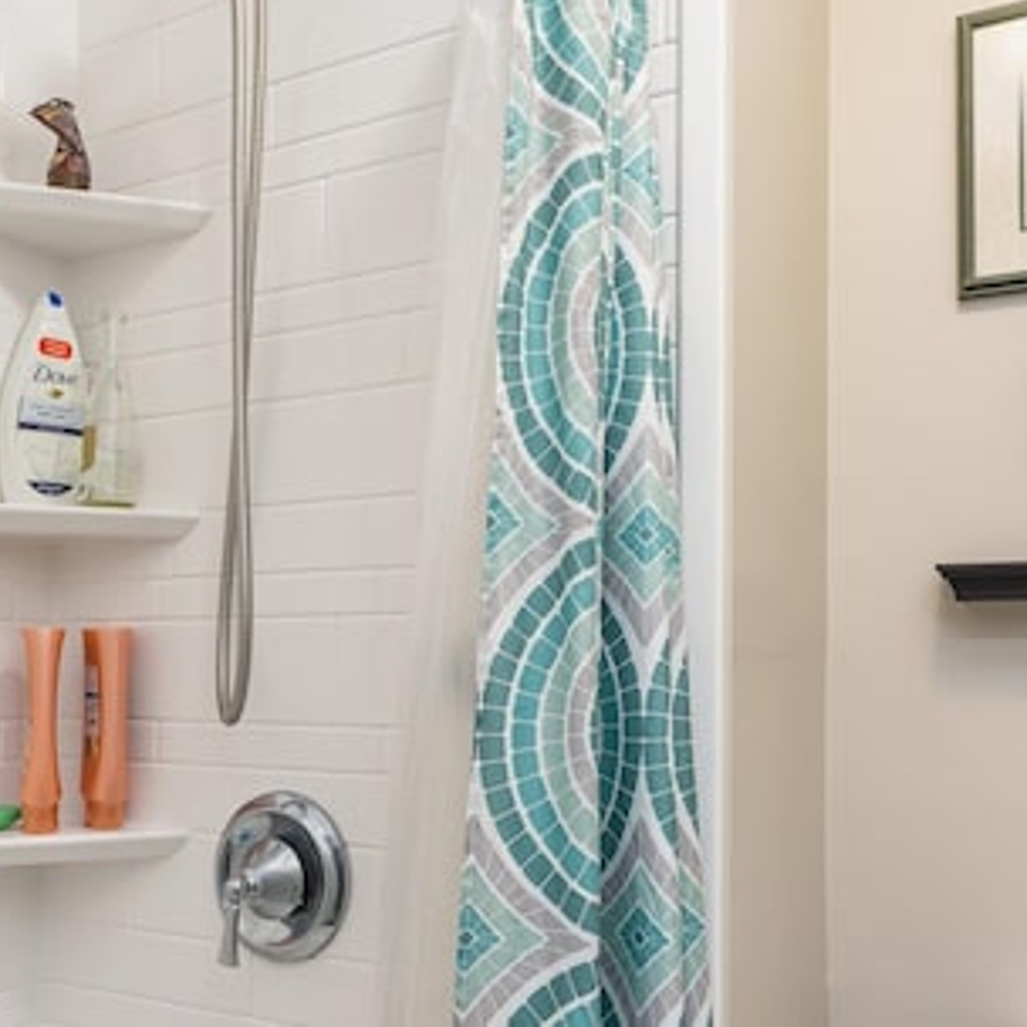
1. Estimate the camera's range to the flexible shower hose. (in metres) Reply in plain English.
About 1.85 metres.
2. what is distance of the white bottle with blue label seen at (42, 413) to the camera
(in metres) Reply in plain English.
It's 1.94 metres away.
